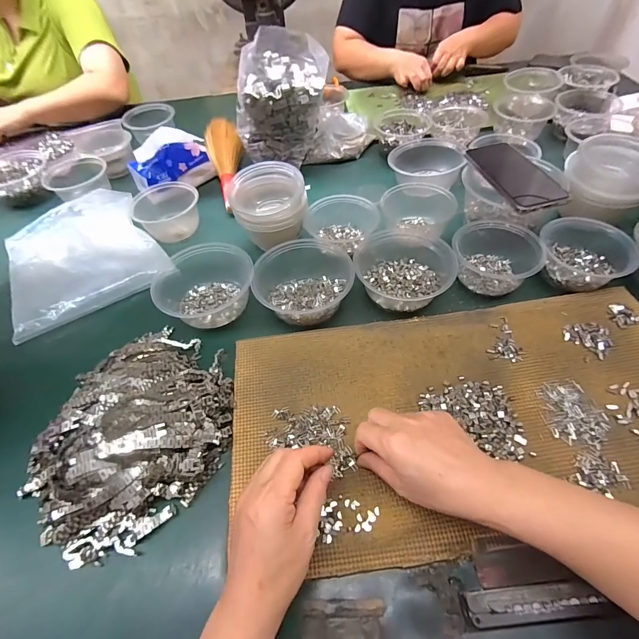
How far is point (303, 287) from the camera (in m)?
0.463
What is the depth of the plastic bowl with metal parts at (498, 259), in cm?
49.0
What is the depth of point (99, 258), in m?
0.560
